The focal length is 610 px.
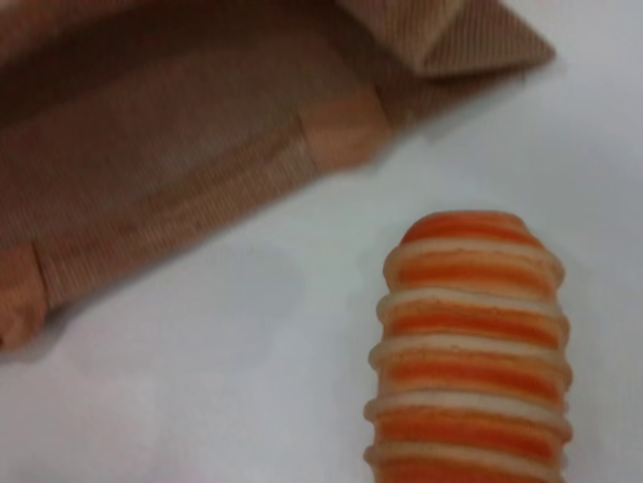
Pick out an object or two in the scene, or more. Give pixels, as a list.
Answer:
- bread (472, 342)

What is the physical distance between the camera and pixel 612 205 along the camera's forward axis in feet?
0.571

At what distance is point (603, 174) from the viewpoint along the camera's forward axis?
0.580 ft
